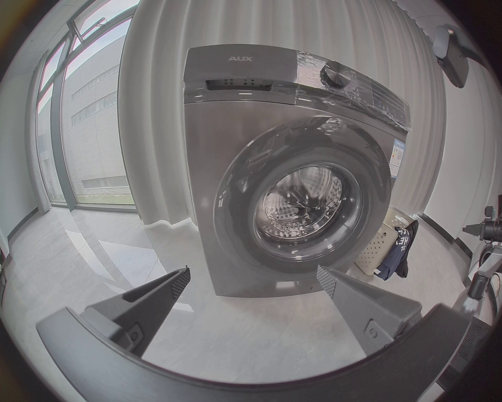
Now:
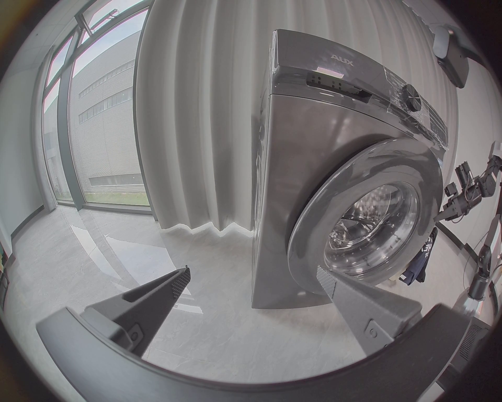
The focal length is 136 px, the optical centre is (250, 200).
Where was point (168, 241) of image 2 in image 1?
[150, 236]
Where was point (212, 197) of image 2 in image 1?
[187, 194]
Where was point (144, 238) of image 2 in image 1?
[129, 234]
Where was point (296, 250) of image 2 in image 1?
[221, 230]
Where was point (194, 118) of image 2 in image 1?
[168, 121]
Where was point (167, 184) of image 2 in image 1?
[148, 183]
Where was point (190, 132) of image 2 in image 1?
[165, 134]
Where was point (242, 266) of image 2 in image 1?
hidden
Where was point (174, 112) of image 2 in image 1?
[151, 117]
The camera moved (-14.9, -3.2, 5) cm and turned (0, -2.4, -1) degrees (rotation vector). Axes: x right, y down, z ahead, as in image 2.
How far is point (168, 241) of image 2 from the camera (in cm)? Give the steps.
In image 1: (150, 236)
Lens distortion: too large to triangulate
Estimated depth ≈ 83.7 cm
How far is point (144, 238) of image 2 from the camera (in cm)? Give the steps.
In image 1: (129, 234)
Lens distortion: too large to triangulate
Estimated depth ≈ 82.7 cm
